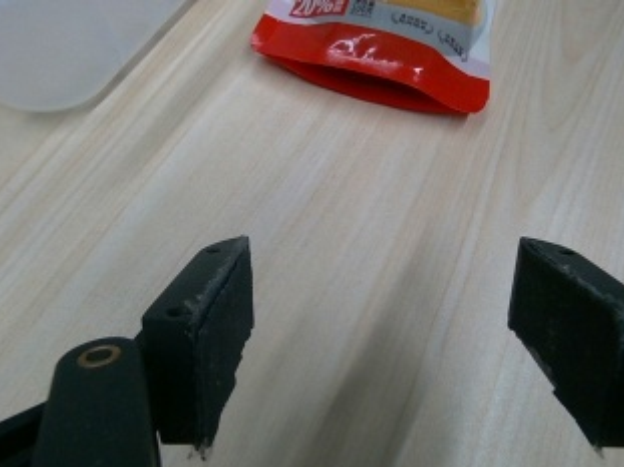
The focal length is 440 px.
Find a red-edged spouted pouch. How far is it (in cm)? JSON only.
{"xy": [396, 53], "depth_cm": 15.8}
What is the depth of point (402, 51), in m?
0.16
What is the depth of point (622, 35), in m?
0.20
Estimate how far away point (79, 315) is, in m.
0.13
